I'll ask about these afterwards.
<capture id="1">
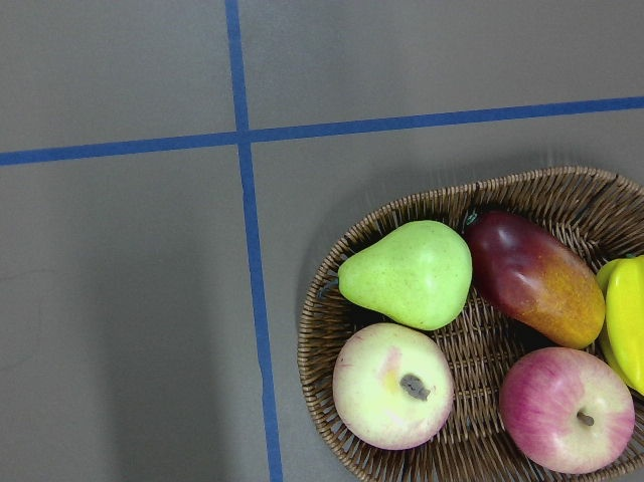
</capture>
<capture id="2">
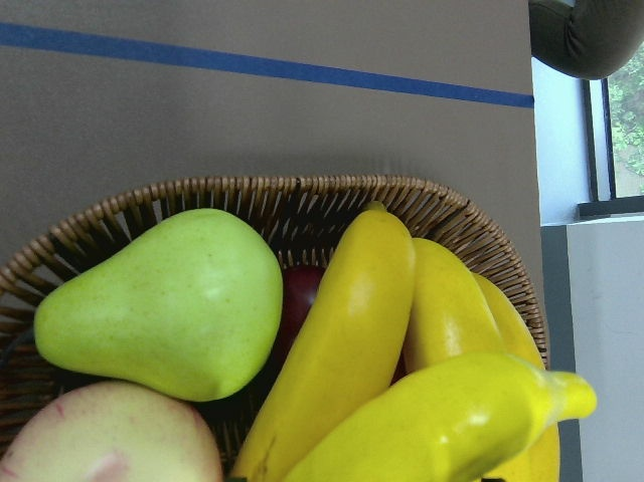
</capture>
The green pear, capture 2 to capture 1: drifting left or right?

right

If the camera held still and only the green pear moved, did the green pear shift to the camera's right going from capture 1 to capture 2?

no

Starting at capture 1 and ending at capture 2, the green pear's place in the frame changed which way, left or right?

left

